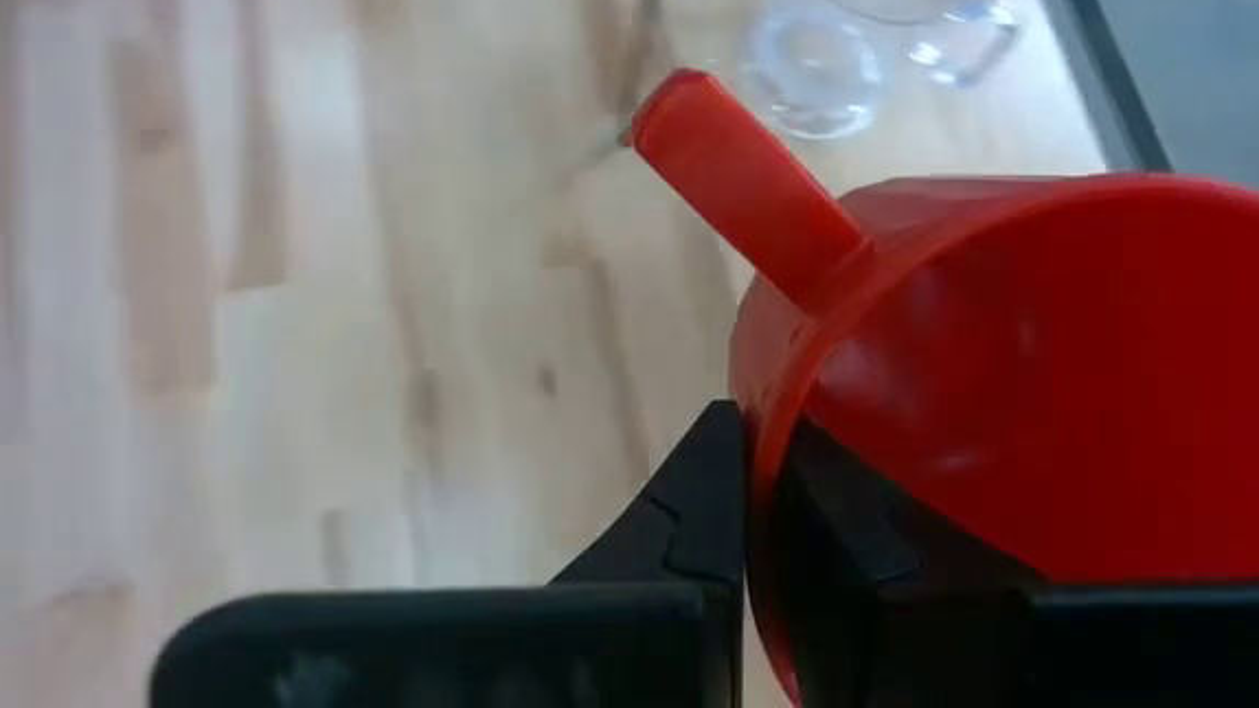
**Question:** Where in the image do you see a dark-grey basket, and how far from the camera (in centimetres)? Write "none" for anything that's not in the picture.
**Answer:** none

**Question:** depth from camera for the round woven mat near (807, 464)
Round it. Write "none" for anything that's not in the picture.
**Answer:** none

